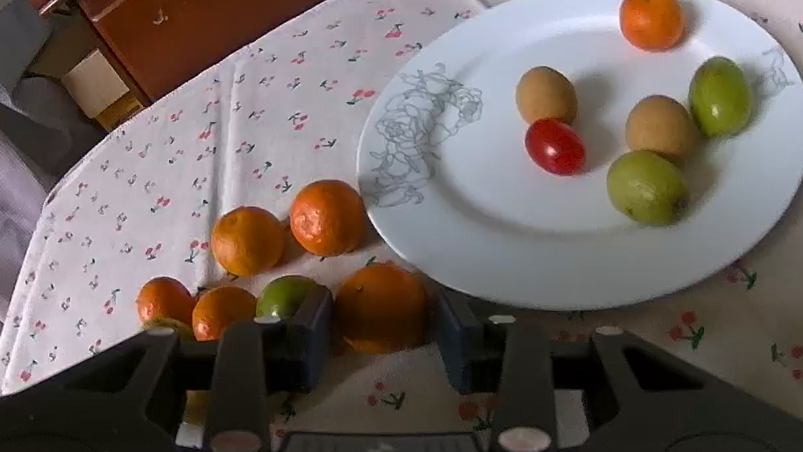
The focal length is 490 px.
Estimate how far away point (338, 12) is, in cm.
39.1
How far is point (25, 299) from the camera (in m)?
0.313
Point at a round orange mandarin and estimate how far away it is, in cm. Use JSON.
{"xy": [381, 307], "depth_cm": 14.1}
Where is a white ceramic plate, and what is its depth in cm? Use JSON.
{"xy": [492, 228], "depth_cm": 17.9}
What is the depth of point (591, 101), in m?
0.207
